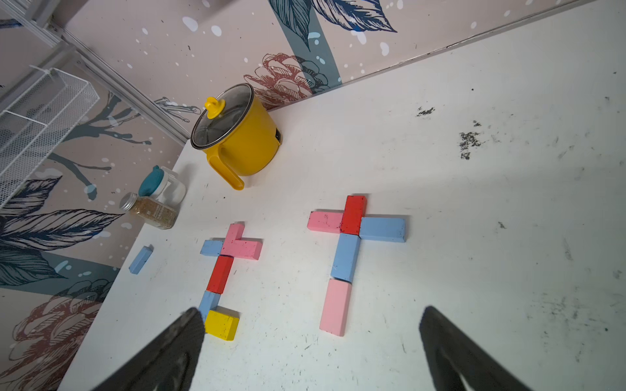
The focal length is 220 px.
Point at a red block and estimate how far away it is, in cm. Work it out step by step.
Pixel: (353, 214)
Edges: (348, 234), (358, 195)
Apparent size = √((358 − 348)² + (234 − 195)²) = 40 px
Real size ≈ 6.0 cm
Distance from the camera = focal length × real size / apparent size = 220 × 6.0 / 40 = 33.0 cm
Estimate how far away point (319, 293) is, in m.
0.32
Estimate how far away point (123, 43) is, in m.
0.58
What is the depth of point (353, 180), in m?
0.39
